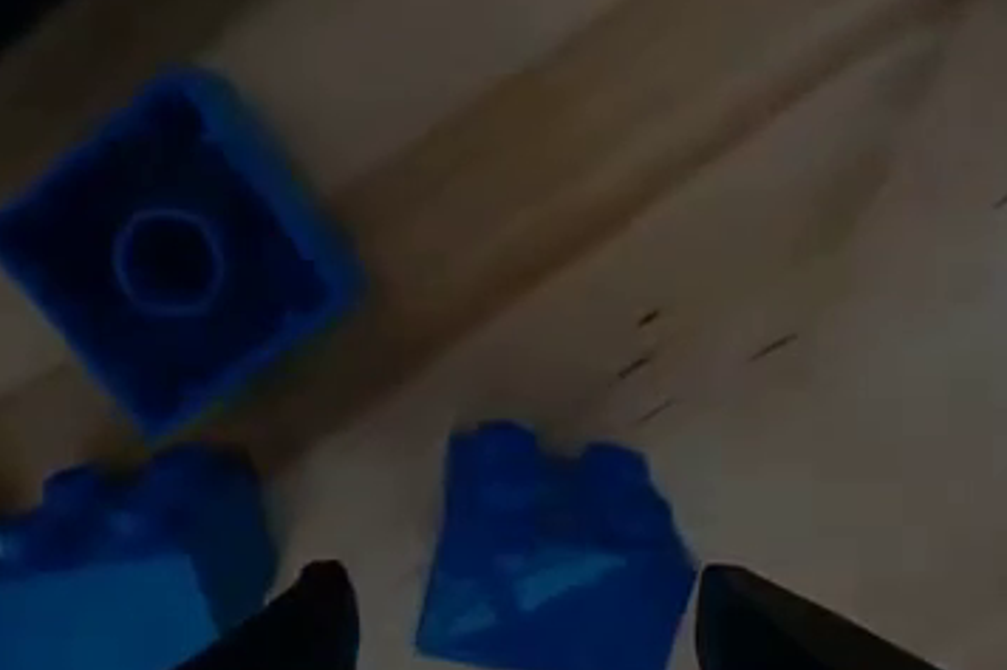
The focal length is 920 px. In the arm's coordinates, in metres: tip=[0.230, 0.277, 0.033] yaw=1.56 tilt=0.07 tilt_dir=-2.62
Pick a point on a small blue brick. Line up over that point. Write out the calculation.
Small blue brick: pixel (550, 558)
Going straight down, the gripper lands at: (539, 607)
Offset right in the picture ~ 0.002 m
Offset up in the picture ~ 0.007 m
Picture right, in the arm's axes = (cos(yaw), sin(yaw)) = (cos(1.56), sin(1.56)) = (0.011, 1.000)
Picture up, in the arm's axes = (-sin(yaw), cos(yaw)) = (-1.000, 0.011)
Move = offset right * picture right + offset up * picture up = 0.002 * (0.011, 1.000) + 0.007 * (-1.000, 0.011) = (-0.007, 0.002) m
New position = tip + move = (0.230, 0.277) + (-0.007, 0.002) = (0.223, 0.279) m
Distance to move = sqrt((-0.007)**2 + 0.002**2) = 0.007 m
Lined up before moving (within 0.02 m)? 0.007 < 0.02, so yes
